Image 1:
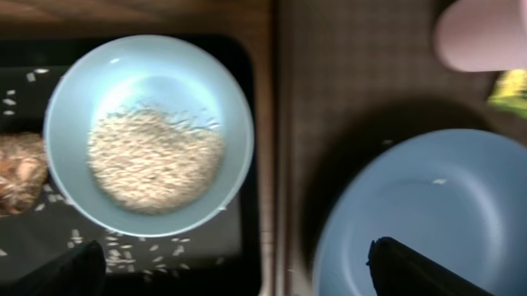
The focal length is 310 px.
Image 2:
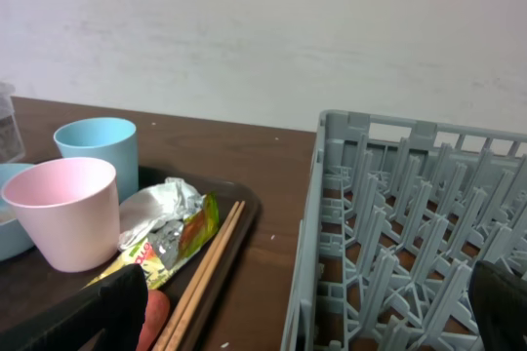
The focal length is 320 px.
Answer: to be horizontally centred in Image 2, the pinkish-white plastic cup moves right.
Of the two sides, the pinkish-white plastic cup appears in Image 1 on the right.
